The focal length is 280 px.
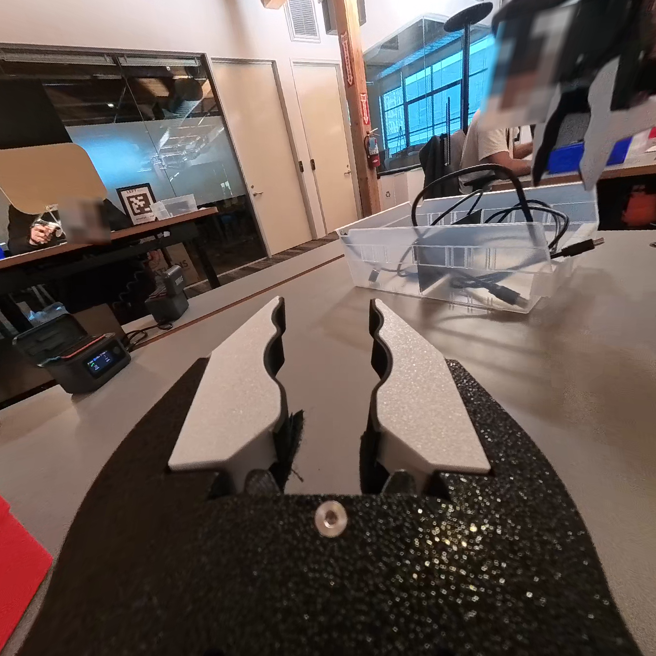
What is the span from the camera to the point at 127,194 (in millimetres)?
2188

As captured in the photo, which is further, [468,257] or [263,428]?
[468,257]

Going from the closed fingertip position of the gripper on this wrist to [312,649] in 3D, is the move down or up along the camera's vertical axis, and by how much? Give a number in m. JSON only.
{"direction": "down", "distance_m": 0.058}

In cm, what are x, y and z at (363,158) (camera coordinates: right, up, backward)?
(43.8, 209.6, -340.7)

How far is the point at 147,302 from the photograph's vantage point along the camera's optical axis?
0.512 m

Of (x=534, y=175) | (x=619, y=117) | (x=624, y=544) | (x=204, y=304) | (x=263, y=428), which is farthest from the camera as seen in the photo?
(x=204, y=304)

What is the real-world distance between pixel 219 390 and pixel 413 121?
19.918ft

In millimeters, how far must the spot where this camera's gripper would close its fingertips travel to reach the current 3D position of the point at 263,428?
94

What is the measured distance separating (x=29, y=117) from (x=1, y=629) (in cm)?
165.4

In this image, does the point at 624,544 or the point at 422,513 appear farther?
the point at 624,544

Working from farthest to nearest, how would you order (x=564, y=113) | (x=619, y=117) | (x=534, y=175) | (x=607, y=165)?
(x=607, y=165), (x=534, y=175), (x=564, y=113), (x=619, y=117)

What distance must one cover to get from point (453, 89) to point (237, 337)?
5.999 metres

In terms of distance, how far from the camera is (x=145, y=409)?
301mm

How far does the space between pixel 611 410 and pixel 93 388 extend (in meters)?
0.525

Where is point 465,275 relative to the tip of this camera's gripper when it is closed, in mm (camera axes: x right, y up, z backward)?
(164, 47, -177)

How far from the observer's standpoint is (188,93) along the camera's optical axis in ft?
10.623

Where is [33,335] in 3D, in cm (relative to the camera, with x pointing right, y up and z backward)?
(-36.9, -1.0, -34.5)

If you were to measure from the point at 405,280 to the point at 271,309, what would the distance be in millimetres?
319

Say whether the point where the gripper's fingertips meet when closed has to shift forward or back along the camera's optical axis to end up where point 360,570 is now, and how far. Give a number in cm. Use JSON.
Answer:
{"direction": "back", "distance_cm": 10.8}

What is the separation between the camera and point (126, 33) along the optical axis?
2.748m

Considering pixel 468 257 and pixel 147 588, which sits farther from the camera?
pixel 468 257

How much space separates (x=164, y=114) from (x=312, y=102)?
2.180 m

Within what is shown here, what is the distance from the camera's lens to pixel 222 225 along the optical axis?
3835 mm

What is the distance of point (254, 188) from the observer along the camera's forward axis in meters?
3.956

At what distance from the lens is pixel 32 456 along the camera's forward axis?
0.272m

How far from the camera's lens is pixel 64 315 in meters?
0.375

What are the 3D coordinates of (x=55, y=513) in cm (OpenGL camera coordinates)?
(-20.6, -14.1, -20.8)
